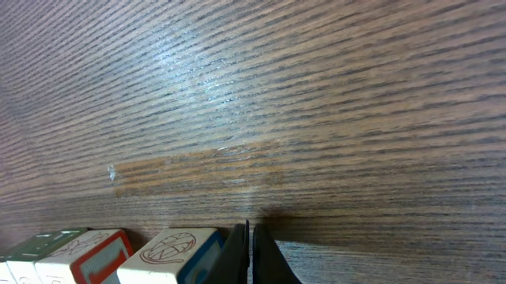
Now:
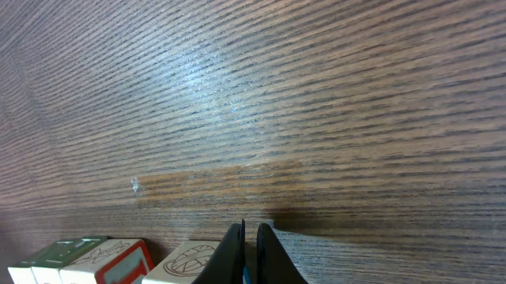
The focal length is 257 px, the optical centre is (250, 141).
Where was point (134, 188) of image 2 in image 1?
[111, 176]
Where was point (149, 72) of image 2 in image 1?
[120, 53]
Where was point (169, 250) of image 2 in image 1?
[149, 239]
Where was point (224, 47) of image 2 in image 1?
[195, 22]
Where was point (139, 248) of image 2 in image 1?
[119, 238]
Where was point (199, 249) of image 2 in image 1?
[178, 237]
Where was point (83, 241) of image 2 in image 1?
[62, 233]
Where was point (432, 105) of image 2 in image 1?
[409, 76]
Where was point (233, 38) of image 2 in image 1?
[204, 12]
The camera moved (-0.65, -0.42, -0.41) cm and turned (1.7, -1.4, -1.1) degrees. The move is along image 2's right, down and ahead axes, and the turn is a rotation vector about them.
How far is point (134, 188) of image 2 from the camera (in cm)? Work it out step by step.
Same point in image 1: (111, 176)
Lens distortion: small
Without the rotation = (111, 176) rotated by (-1.7, 1.4, 1.1) degrees = (118, 181)
Shift in x = 118 - 134 = -16 px
Pixels from centre = 118 - 250 = -132 px
Depth = (focal length * move right - pixels from centre * move ahead) / shift = (257 * (-0.65) - (-132) * (-0.41)) / (-16) = (-167.05 - 54.12) / (-16) = -221.17 / (-16) = 13.8 cm
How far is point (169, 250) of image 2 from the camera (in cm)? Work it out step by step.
Same point in image 1: (149, 239)
Lens distortion: small
Without the rotation = (149, 239) rotated by (-1.7, 1.4, 1.1) degrees = (153, 245)
Shift in x = 153 - 169 = -16 px
Pixels from centre = 153 - 250 = -97 px
Depth = (focal length * move right - pixels from centre * move ahead) / shift = (257 * (-0.65) - (-97) * (-0.41)) / (-16) = (-167.05 - 39.77) / (-16) = -206.82 / (-16) = 12.9 cm
